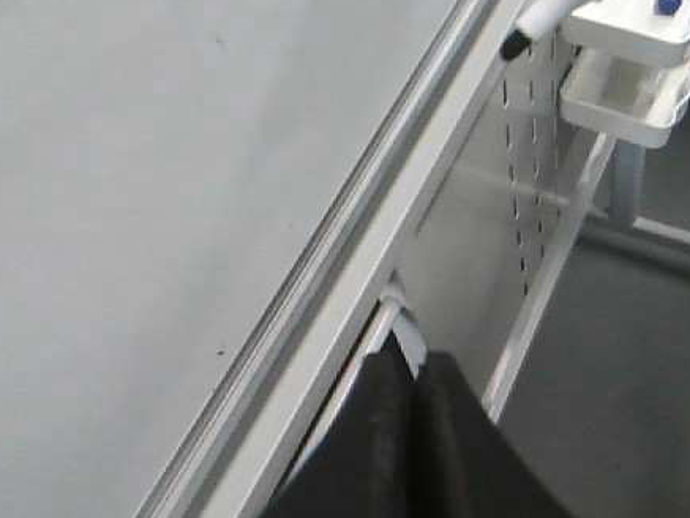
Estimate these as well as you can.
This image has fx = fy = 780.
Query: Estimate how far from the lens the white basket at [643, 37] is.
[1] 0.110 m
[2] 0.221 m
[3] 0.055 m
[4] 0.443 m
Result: 4
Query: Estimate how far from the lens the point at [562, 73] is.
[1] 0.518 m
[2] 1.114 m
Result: 1
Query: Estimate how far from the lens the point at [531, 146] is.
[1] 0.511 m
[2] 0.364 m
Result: 1
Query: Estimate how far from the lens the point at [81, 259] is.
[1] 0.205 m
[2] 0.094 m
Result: 1
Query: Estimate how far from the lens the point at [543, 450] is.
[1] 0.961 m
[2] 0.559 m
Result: 1
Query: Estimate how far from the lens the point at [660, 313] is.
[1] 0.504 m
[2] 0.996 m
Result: 2
